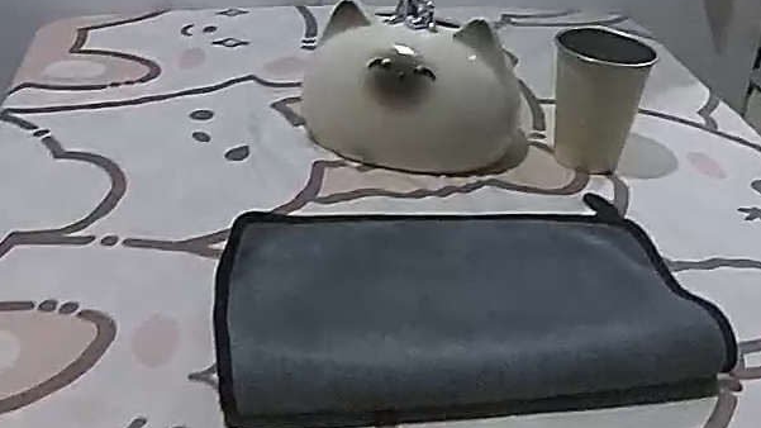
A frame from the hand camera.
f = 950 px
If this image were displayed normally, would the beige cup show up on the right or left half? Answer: Right
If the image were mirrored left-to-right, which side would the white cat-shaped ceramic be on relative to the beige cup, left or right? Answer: Right
